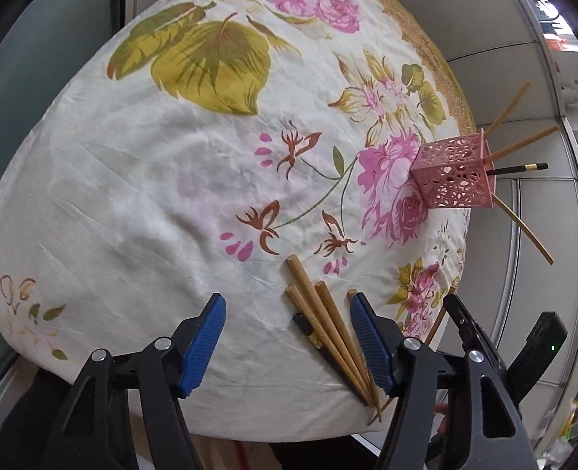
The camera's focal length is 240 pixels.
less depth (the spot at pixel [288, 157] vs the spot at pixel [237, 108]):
The spot at pixel [237, 108]
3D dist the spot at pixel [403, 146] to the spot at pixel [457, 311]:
20.4 cm
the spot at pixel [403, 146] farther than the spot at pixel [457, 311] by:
5.5 cm
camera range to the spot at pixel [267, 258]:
16.4 cm
